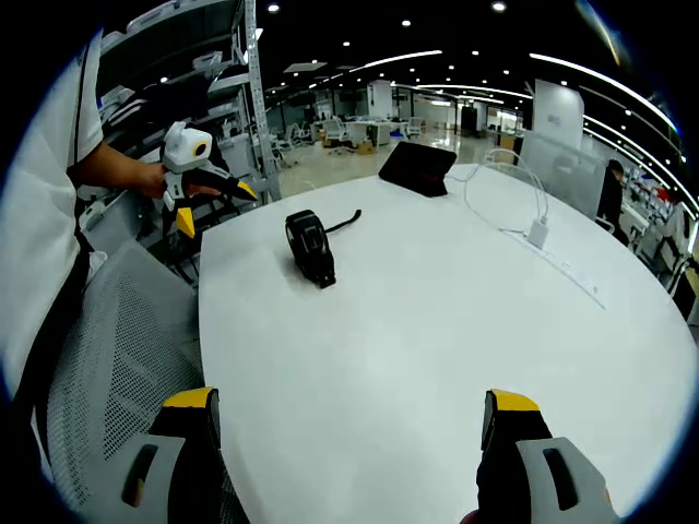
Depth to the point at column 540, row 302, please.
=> ~25.5 cm
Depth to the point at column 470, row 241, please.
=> ~37.5 cm
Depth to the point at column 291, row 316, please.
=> ~28.1 cm
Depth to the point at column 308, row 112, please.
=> ~465.2 cm
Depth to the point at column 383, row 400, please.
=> ~19.4 cm
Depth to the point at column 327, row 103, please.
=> ~462.0 cm
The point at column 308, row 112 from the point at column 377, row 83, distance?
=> ~188.4 cm
